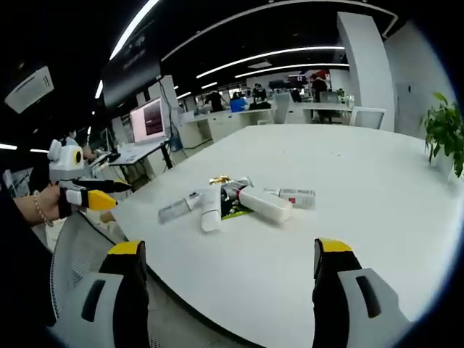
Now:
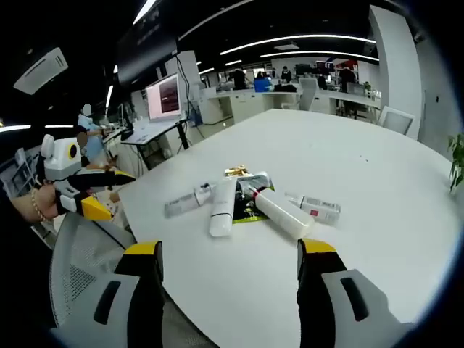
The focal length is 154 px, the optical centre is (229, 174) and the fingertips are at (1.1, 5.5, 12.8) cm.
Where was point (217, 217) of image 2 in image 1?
[208, 214]
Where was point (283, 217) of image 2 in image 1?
[264, 206]
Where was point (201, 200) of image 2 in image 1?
[191, 204]
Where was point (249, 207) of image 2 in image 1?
[235, 205]
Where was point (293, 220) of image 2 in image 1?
[274, 206]
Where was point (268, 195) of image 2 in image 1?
[250, 192]
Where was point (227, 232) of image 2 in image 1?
[217, 225]
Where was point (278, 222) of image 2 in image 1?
[261, 212]
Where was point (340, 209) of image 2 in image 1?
[314, 194]
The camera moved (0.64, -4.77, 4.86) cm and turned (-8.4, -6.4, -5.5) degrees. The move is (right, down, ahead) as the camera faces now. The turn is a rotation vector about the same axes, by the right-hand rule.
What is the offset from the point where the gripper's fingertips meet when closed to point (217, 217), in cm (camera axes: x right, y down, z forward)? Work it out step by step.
Match in image 1: (208, 214)
Lens distortion: small
Corrected for the turn = (208, 214) rotated by (8.4, 6.4, 5.5) degrees = (223, 189)
Parallax in y = 189 - 217 = -28 px
Pixels from centre = 189 - 174 = 15 px
Depth = (focal length · move down - pixels from centre · move ahead) / parallax = (154 · (-4.77) - 15 · 4.86) / (-28) = (-734.58 - 72.9) / (-28) = -807.48 / (-28) = 28.8 cm
Right of the camera = (x - centre x) · depth / focal length = (217 - 229) · 28.8 / 154 = -2.2 cm
Down from the camera = (y - centre y) · depth / focal length = (217 - 174) · 28.8 / 154 = 8.0 cm
Offset = (right, down, depth) - fingertips = (-2.2, 8.0, 28.8) - (1.1, 5.5, 12.8) = (-3.3, 2.5, 16.0) cm
Would the fingertips close on that exact spot? no
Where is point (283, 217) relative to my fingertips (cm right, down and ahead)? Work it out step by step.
Match in image 1: (264, 206)
Lens distortion: too large to triangulate
Estimated depth ≈ 25.2 cm
Right of the camera ≈ 9.4 cm
Down from the camera ≈ 7.6 cm
Offset = (right, down, depth) - fingertips = (9.4, 7.6, 25.2) - (1.1, 5.5, 12.8) = (8.3, 2.1, 12.4) cm
Would the fingertips close on that exact spot? no
